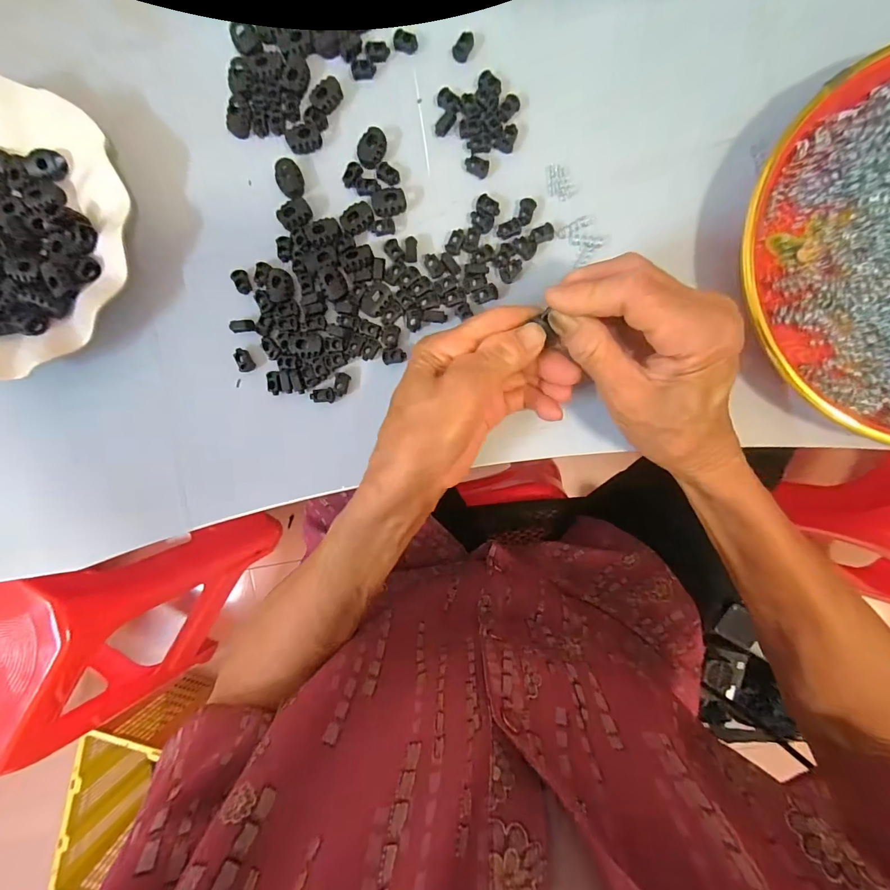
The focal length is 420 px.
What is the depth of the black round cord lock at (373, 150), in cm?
26.6
